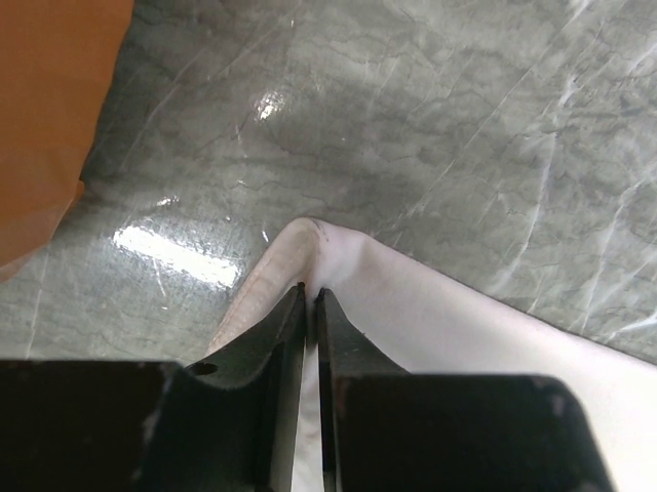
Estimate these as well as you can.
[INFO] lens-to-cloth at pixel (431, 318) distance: 15.6 cm
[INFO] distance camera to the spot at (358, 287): 15.1 cm
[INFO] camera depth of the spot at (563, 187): 14.9 cm
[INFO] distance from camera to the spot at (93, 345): 15.4 cm
